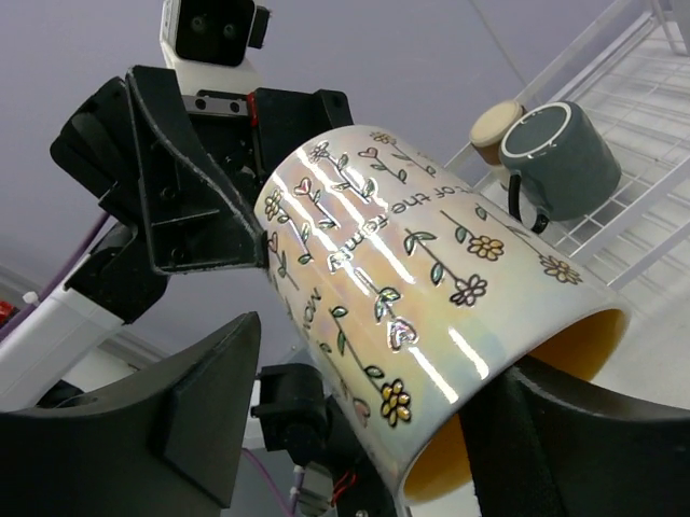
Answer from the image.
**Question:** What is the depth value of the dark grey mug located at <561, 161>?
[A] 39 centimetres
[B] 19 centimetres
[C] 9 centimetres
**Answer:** A

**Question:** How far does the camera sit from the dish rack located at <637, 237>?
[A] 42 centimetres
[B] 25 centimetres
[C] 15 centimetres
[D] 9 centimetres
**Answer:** A

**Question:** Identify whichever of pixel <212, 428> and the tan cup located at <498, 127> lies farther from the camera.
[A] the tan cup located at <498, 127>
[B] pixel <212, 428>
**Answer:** A

